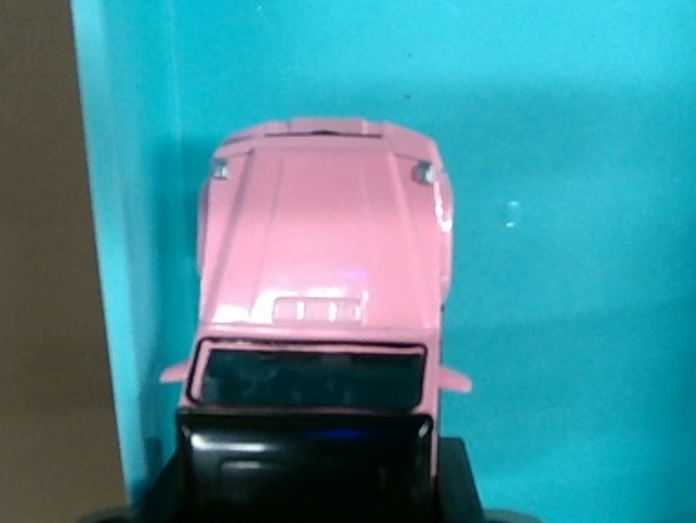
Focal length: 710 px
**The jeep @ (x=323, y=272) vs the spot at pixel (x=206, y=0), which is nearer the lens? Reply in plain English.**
The jeep @ (x=323, y=272) and the spot at pixel (x=206, y=0) differ in depth, and the closer of them is the jeep @ (x=323, y=272).

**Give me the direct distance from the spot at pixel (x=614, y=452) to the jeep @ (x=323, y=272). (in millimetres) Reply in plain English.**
A straight line from the spot at pixel (x=614, y=452) to the jeep @ (x=323, y=272) would be 197 millimetres long.

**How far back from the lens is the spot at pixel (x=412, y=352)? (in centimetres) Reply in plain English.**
The spot at pixel (x=412, y=352) appears at a camera distance of 13.2 centimetres.

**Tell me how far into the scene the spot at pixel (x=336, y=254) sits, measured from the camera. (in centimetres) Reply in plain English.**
The z-distance from the camera to the spot at pixel (x=336, y=254) is 13.8 centimetres.

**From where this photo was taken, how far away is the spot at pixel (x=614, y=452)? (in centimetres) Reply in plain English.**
The distance between the lens and the spot at pixel (x=614, y=452) is 28.1 centimetres.

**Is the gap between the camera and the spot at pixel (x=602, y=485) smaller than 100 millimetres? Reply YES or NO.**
NO

